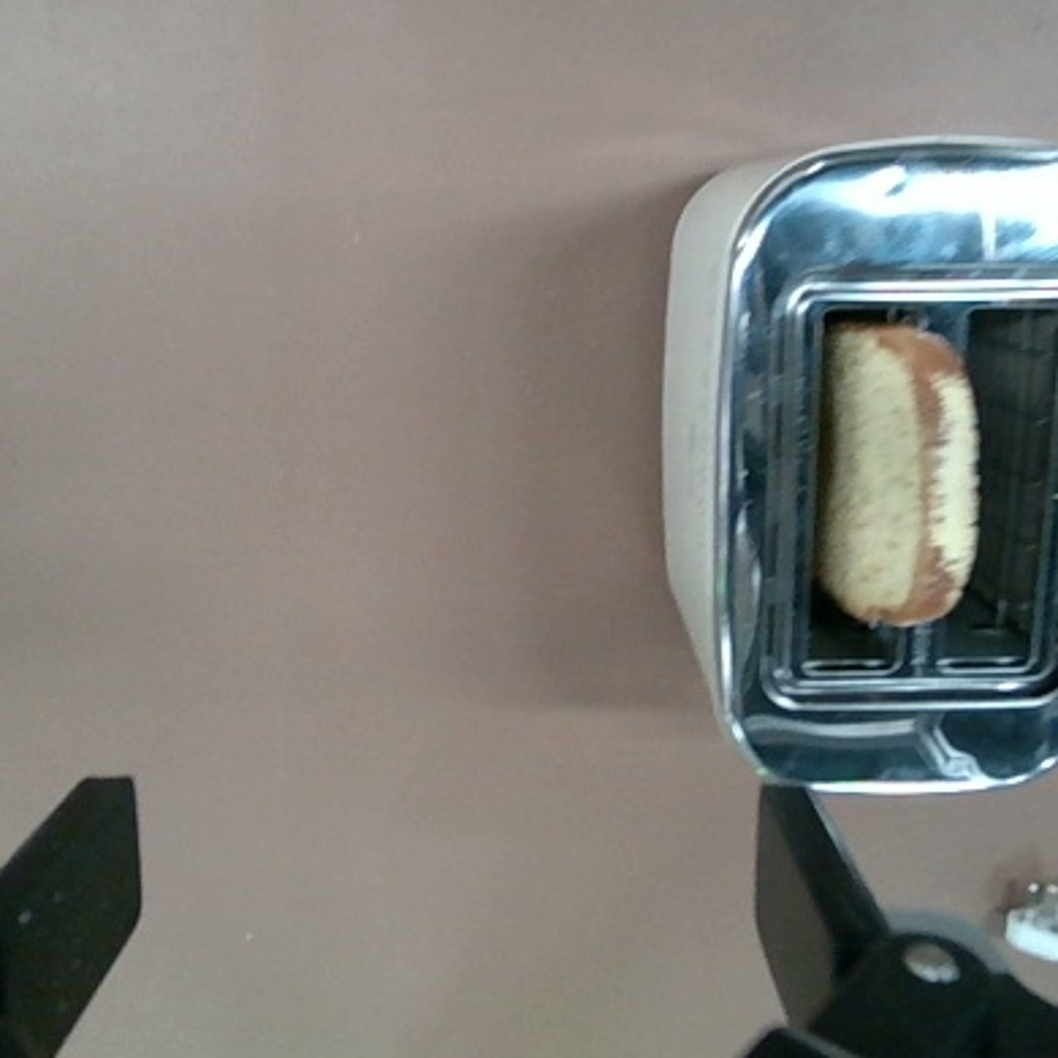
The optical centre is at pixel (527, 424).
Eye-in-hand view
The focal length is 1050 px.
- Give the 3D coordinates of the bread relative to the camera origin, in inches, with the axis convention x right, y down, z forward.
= 4.9, 0.6, 13.7
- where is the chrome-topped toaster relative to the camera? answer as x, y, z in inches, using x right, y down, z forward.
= 3.0, 0.4, 15.0
